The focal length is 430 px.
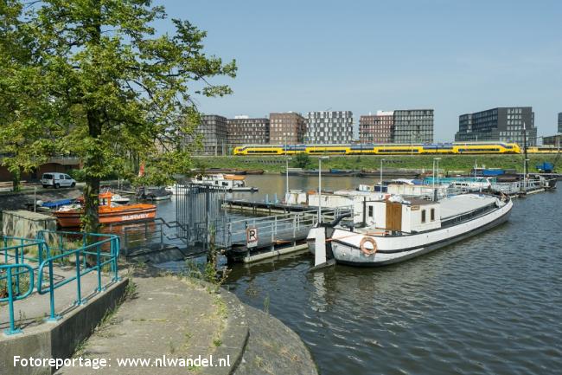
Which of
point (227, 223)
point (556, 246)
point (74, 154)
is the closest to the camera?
point (74, 154)

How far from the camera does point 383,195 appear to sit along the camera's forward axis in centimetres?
4341

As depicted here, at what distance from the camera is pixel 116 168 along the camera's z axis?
1276 centimetres

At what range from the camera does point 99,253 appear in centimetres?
1045

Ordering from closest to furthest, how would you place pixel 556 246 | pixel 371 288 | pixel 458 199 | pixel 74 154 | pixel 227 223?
pixel 74 154
pixel 371 288
pixel 227 223
pixel 556 246
pixel 458 199

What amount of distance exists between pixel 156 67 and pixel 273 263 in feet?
46.5

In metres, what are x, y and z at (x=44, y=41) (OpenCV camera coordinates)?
(-7.27, -4.50, 13.15)

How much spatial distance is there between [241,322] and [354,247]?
13671 millimetres

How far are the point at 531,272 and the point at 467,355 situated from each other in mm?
11669

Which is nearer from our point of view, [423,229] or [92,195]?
[92,195]

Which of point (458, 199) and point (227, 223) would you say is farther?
point (458, 199)

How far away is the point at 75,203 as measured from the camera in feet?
139

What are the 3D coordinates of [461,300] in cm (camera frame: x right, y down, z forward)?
(764, 480, 1812)

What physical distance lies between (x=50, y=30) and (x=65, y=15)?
670mm

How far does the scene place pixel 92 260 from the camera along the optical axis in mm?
16297

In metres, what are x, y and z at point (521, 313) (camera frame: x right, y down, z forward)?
(9.49, 4.94, 16.84)

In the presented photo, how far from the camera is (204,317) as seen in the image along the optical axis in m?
10.5

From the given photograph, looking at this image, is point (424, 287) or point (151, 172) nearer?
point (151, 172)

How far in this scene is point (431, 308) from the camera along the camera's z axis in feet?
56.7

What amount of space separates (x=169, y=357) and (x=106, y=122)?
9.06m

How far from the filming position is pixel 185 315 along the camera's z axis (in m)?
10.6

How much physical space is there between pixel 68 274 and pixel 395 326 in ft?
36.0

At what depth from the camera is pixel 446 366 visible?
12648 millimetres
